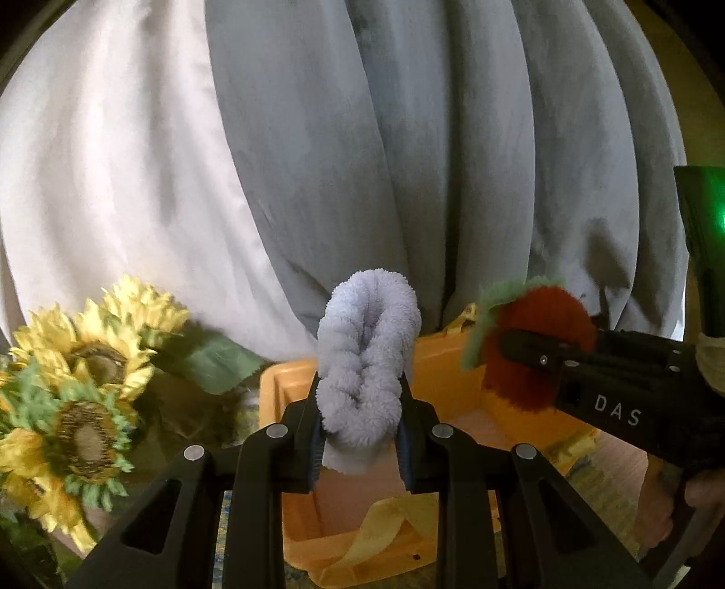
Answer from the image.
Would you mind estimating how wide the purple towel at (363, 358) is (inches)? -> Something like 1.2 inches.
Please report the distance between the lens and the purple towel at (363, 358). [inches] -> Estimated at 4.0 inches.
